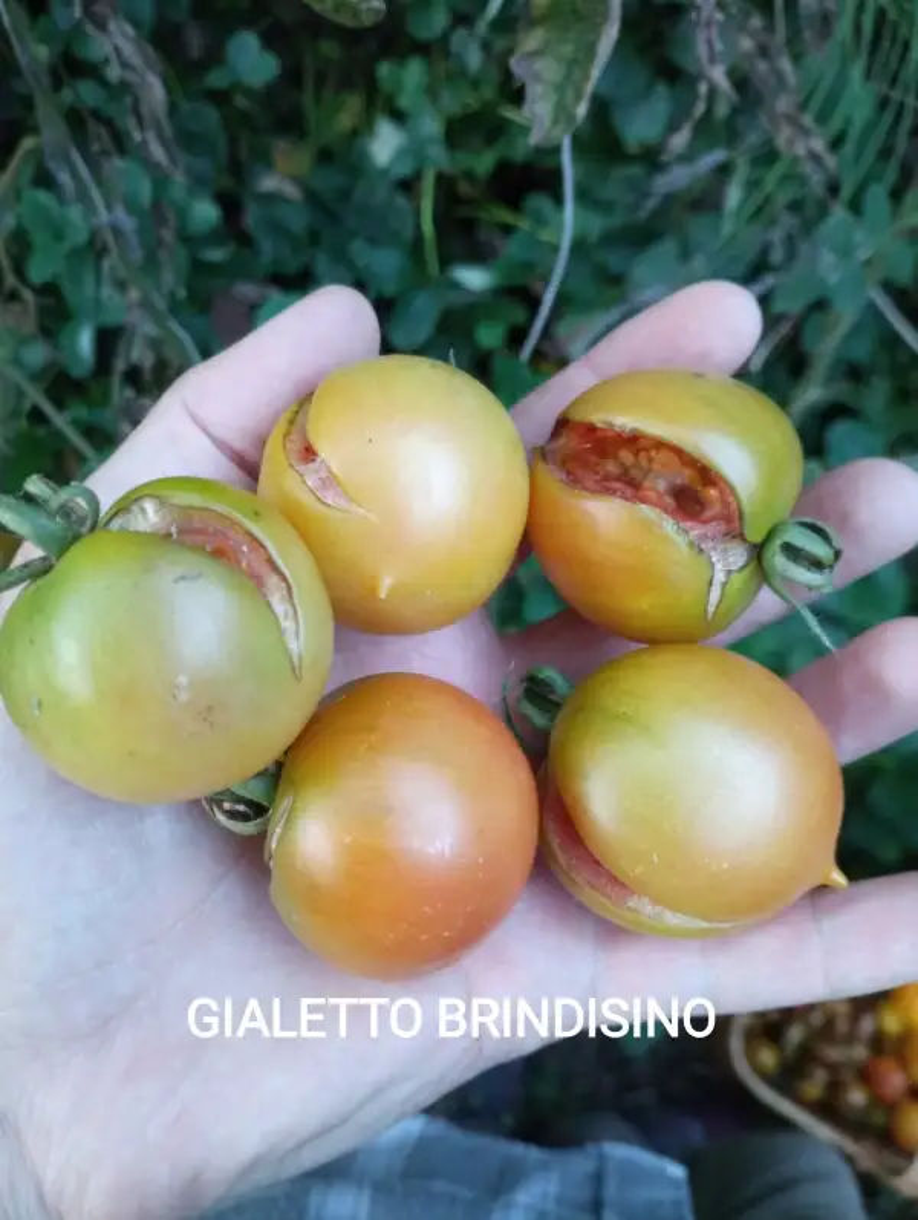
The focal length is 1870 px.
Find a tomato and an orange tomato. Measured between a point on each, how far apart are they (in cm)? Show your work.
Tomato: at (690, 792), depth ≈ 25.2 cm
Orange tomato: at (400, 827), depth ≈ 24.8 cm
Gap across the image ≈ 3.9 cm
Depth gap = 25.2 - 24.8 = 0.4 cm
Total distance = √(gap across the image² + depth gap²) = √(3.9² + 0.4²) = 3.9 cm
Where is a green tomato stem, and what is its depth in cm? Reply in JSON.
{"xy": [802, 565], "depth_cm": 26.4}
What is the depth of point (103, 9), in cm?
31.4
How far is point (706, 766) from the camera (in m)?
0.252
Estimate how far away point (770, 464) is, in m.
0.264
